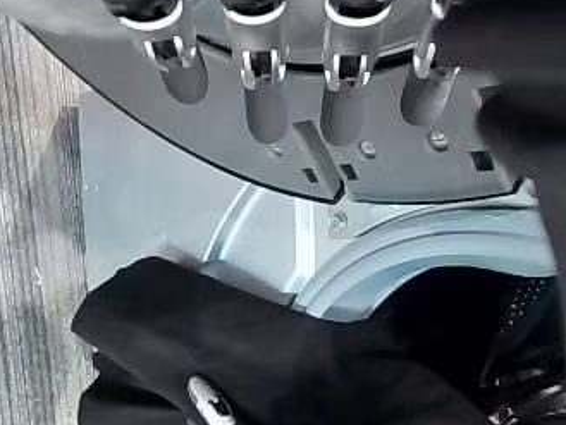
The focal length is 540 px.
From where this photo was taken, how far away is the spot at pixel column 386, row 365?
Looks like 33 cm.
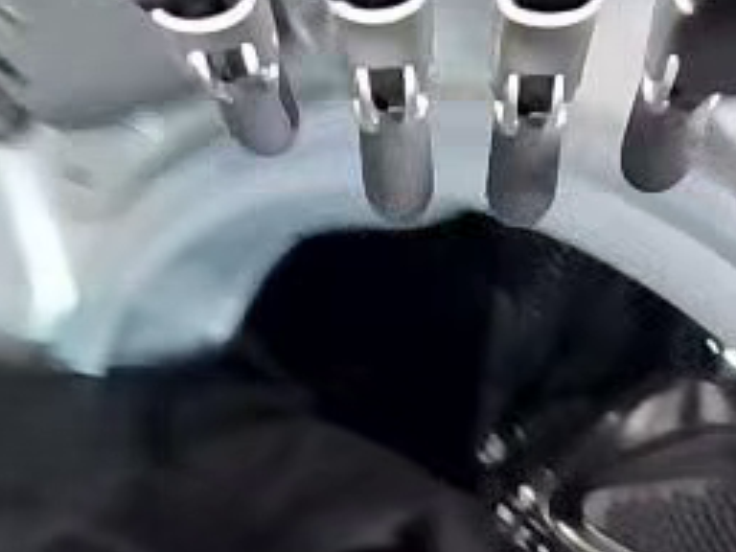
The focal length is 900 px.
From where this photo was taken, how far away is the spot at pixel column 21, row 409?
Looks like 33 cm.
